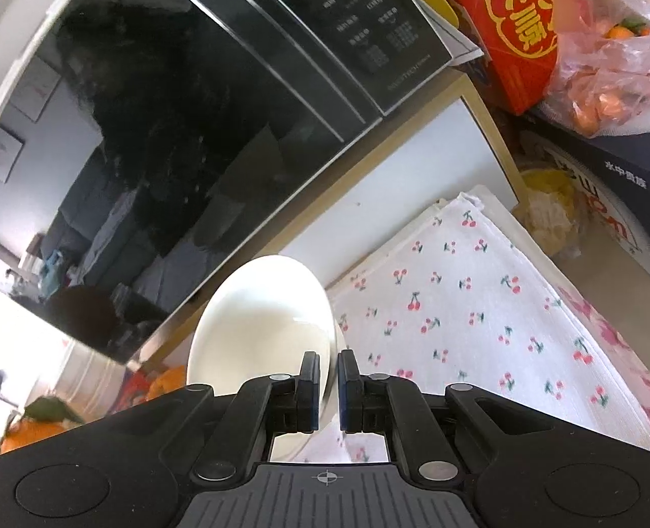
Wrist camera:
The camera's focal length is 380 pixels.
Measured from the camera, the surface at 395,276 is 35 cm away.
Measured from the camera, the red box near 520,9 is 35 cm away.
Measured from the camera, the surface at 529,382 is 21 cm away.
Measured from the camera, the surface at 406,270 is 35 cm away.
